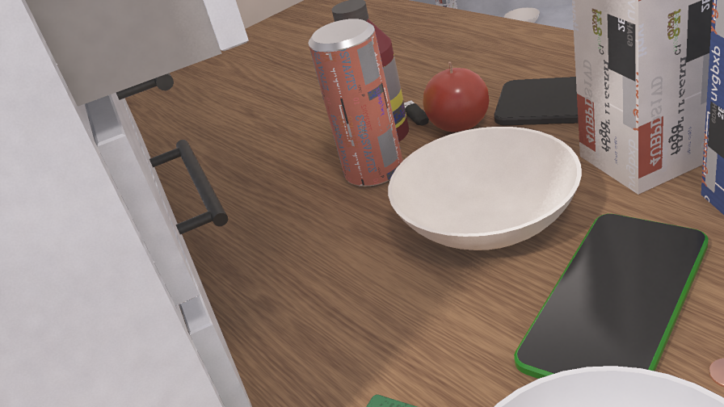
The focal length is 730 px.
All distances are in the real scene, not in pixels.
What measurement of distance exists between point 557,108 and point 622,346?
28.5 centimetres

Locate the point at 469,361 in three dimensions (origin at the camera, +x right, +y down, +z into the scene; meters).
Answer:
(0.065, 0.096, 0.444)

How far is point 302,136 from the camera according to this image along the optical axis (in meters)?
0.725

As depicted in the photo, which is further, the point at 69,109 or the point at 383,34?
the point at 383,34

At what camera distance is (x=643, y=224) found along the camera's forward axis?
19.60 inches

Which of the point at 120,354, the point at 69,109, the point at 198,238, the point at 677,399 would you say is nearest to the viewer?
the point at 69,109

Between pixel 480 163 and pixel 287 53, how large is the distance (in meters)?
0.407

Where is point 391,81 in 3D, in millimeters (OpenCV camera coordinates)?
(26, -108, 645)

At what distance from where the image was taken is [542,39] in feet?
2.581

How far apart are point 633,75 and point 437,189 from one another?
0.555 feet

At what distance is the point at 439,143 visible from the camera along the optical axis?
585mm

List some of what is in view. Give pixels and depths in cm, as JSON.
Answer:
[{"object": "plug", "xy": [416, 113], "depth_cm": 69.1}, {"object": "bowl", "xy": [485, 186], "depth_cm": 58.0}, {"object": "can", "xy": [356, 101], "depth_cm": 57.2}, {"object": "phone", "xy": [615, 298], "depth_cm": 44.9}]

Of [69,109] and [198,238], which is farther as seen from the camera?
[198,238]

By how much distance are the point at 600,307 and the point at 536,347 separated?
5.1cm

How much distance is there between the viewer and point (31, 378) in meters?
0.306

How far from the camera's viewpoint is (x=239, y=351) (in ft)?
1.619

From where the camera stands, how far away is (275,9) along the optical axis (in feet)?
3.418

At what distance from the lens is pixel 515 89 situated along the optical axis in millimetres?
693
